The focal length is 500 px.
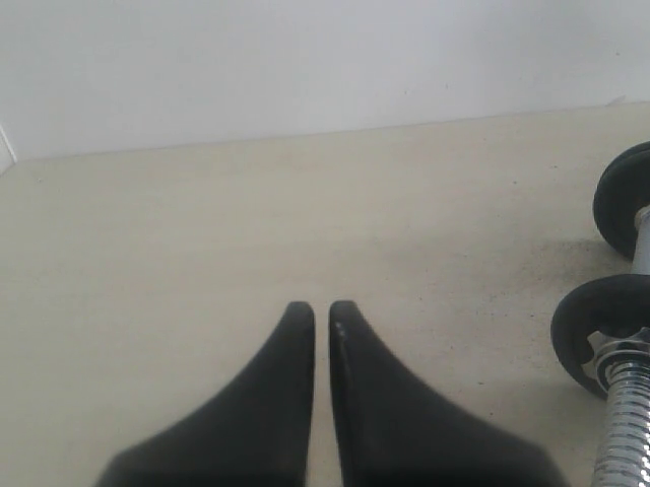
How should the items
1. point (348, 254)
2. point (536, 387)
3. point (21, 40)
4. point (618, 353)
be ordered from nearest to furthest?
1. point (618, 353)
2. point (536, 387)
3. point (348, 254)
4. point (21, 40)

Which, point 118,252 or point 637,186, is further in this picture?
point 118,252

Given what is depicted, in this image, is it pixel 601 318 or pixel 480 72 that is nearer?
pixel 601 318

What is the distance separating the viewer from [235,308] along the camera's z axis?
355 mm

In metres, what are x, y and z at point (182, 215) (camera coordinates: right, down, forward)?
(-0.132, -0.005, 0.471)

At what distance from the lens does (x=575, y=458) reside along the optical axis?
242mm

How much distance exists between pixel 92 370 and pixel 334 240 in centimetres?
19.7

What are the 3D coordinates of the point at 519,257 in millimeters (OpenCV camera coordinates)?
(145, 27, 372)

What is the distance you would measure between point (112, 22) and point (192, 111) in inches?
4.69

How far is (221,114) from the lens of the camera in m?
0.588

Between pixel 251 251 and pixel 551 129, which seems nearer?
pixel 251 251

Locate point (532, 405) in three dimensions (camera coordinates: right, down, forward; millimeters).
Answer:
(111, 98, 268)

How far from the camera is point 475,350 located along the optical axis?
30.2cm

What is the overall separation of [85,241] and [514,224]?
1.211ft

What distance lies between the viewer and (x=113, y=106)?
1.915 ft

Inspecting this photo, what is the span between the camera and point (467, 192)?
0.455 m

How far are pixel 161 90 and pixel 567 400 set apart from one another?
500 mm

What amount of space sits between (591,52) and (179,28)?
0.445 metres

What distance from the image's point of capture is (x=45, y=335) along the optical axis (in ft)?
1.156

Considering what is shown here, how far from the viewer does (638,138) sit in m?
0.512

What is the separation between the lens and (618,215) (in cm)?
33.9

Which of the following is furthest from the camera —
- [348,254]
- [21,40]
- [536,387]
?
[21,40]

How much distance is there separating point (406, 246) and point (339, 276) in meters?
0.063
